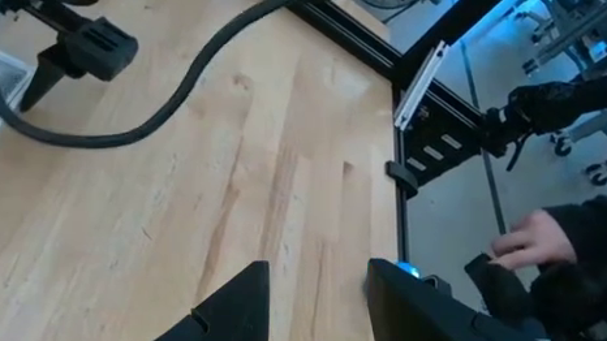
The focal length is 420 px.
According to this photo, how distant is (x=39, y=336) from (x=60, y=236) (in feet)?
0.237

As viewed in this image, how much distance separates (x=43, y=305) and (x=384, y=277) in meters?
0.264

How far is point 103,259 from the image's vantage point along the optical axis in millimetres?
303

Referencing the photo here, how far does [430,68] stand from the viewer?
0.698 m

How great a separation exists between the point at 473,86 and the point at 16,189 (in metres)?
3.612

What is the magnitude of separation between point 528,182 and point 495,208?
29.62 inches

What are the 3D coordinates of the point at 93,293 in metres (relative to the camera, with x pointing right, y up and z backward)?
(-0.150, -0.088, -0.286)

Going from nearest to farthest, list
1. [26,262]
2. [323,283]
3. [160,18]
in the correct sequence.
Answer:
[26,262]
[323,283]
[160,18]

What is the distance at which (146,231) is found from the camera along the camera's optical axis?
0.337 m

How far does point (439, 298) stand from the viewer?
0.263ft

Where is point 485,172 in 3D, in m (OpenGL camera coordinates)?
(1.217, -0.018, -2.916)

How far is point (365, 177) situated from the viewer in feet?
1.850

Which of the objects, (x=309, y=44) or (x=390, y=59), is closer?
(x=309, y=44)

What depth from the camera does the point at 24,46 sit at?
0.362m

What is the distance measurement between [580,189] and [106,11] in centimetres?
432.1

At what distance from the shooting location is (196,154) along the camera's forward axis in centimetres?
41.2

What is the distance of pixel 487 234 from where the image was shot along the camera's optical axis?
97.88 inches

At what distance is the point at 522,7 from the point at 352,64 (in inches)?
209.02

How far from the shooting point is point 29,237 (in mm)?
280

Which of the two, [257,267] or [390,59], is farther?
[390,59]

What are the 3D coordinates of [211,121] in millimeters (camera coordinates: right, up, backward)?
(-98, 52, -449)

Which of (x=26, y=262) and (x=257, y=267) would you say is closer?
(x=257, y=267)

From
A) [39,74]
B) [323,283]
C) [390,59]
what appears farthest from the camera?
[390,59]
